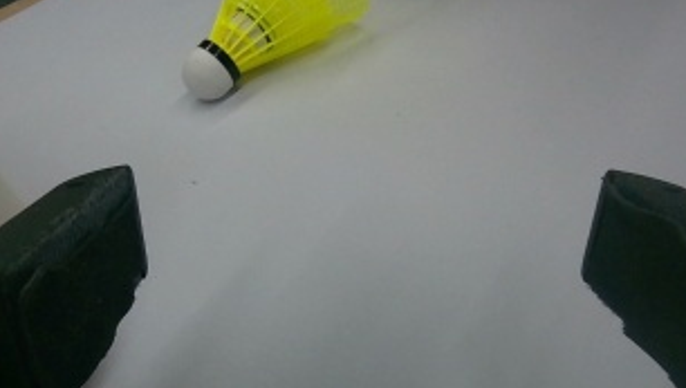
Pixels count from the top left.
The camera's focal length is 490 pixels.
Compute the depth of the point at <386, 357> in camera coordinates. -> 0.143 metres
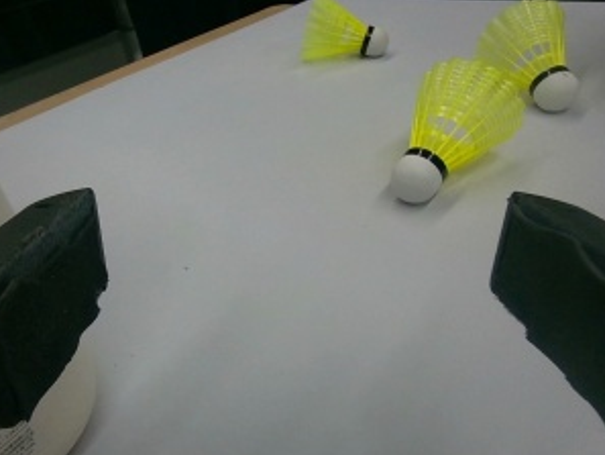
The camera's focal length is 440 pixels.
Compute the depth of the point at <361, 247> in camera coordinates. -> 0.230 metres
